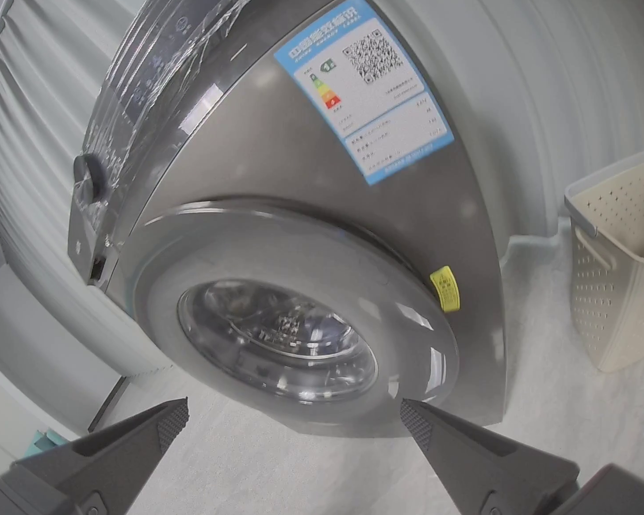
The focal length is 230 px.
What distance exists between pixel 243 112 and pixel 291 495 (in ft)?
2.843

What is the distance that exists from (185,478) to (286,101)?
4.496 ft

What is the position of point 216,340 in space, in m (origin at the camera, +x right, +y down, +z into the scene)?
(-0.198, 0.156, 0.388)

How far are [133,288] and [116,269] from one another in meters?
0.044

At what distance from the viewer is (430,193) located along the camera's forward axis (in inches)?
6.54

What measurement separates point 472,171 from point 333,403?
1.375 feet

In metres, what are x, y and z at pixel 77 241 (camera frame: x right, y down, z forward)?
(-0.421, -0.043, 0.268)

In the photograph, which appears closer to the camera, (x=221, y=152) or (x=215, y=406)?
(x=221, y=152)

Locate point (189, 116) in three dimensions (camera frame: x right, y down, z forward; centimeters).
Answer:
(-10.0, -11.6, 15.1)

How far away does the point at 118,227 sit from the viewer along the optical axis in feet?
0.746

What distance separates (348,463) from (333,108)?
75.3 centimetres

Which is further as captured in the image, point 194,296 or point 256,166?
point 194,296

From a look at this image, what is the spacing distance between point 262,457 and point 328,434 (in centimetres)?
30.1

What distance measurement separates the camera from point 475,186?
6.18 inches

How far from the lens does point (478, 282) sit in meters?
0.199

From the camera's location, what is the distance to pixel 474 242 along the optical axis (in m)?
0.180

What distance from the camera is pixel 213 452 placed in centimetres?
73.2

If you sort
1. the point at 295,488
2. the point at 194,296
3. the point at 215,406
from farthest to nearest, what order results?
the point at 215,406, the point at 295,488, the point at 194,296

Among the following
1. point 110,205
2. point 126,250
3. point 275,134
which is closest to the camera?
point 275,134

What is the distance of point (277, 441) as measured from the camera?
659mm

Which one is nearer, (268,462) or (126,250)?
(126,250)

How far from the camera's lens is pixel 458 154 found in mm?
147

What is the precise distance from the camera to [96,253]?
0.265 m
